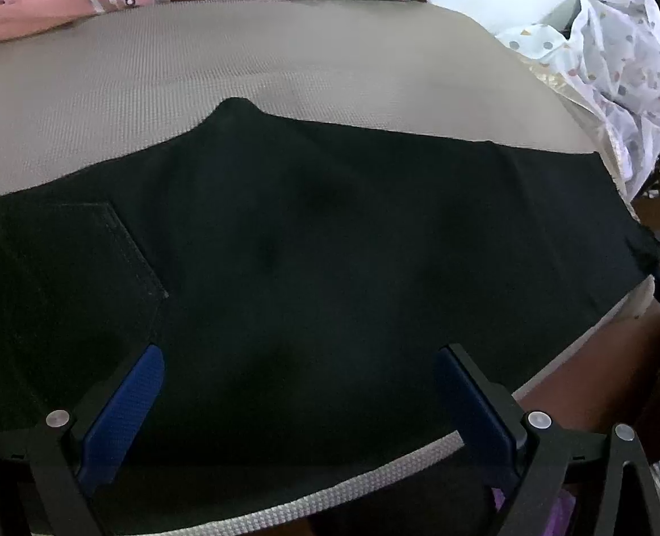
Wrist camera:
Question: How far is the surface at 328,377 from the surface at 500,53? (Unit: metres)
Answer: 0.640 m

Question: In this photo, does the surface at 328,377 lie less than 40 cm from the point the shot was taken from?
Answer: yes

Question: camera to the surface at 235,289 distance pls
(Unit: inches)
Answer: 7.0 in

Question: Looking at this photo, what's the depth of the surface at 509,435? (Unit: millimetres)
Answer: 67 mm

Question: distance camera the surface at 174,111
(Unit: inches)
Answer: 9.3 in

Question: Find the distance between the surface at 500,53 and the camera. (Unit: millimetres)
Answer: 502 mm

